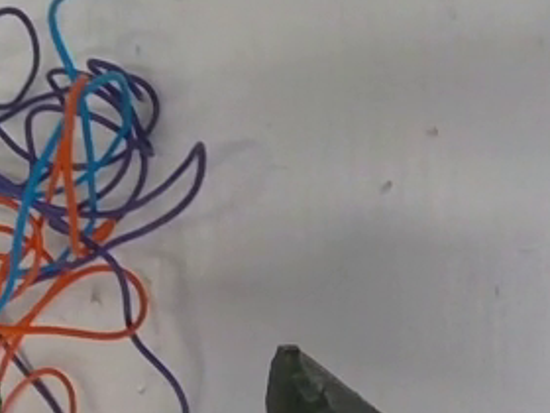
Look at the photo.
Q: How far off is point (226, 103) from whoever took this picture in meters?
A: 0.228
Q: Work out how far point (313, 160) is from the camera's viewpoint. Give it in meters.
A: 0.222
Q: For this image, determine the depth of point (313, 217). Give it in meters.
A: 0.222
Q: I want to know how far point (61, 187) is from point (313, 217). Give it in meters.
A: 0.073
Q: depth of point (262, 380)
Give it in meters.
A: 0.225
Q: Tell me the distance from the viewpoint to point (533, 388). Give it in meters.
A: 0.209
Q: Estimate the distance between the camera and point (61, 187). Give it in meters.
A: 0.239
Q: the depth at point (515, 299) in meters?
A: 0.210
